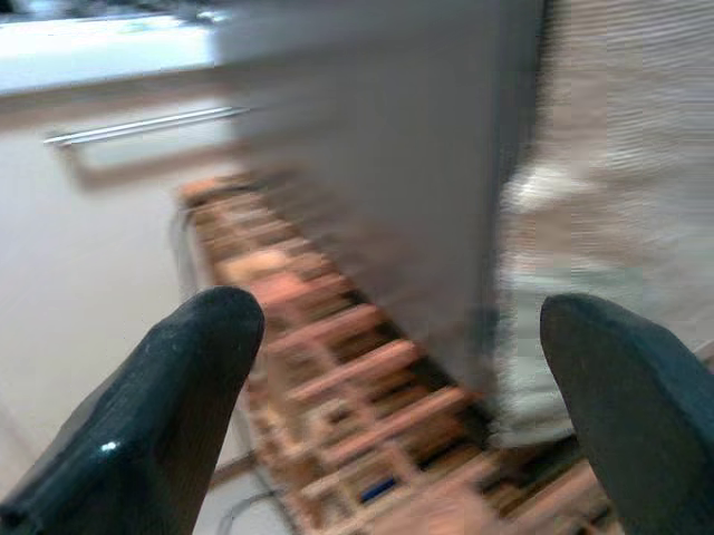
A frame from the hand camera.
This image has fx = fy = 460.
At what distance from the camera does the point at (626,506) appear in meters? 0.074 meters
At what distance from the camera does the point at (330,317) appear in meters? 0.339 meters
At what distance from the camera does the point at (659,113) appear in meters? 0.137 meters
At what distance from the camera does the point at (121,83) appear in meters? 0.470 meters
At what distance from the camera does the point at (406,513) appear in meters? 0.203 meters
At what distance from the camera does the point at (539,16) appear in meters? 0.132 meters
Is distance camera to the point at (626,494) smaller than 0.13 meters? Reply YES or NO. YES
